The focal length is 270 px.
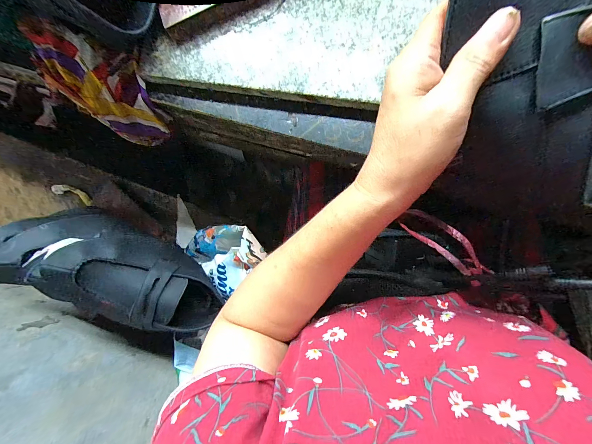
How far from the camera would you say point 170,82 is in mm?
327

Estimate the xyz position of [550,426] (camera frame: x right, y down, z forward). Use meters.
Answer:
(0.146, 0.118, 0.153)

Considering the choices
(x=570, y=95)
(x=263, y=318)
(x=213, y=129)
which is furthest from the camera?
(x=213, y=129)

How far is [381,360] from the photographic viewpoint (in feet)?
0.684

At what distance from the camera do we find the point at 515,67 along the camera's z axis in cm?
15.2

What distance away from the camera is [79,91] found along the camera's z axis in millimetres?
337

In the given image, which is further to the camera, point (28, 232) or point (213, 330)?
point (28, 232)

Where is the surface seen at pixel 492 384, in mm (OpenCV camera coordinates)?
(137, 113, 185)

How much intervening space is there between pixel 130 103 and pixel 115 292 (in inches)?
11.91

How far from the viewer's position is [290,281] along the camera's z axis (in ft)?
0.772

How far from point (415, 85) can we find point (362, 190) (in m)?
0.070

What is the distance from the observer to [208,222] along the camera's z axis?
0.606m

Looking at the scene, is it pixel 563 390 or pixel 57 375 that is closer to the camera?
pixel 563 390

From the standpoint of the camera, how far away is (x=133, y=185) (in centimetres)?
61.8

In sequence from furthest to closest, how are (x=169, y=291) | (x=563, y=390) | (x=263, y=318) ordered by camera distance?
(x=169, y=291), (x=263, y=318), (x=563, y=390)

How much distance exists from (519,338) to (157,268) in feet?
1.598

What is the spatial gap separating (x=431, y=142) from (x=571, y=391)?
0.579ft

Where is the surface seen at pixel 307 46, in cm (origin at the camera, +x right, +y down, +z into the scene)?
(1.3, -19.1, 29.0)

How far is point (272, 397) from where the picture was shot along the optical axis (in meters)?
0.193

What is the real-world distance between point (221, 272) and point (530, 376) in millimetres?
450

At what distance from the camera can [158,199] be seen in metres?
0.614

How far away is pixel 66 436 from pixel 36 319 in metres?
0.311

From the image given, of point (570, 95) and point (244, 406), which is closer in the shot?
point (570, 95)
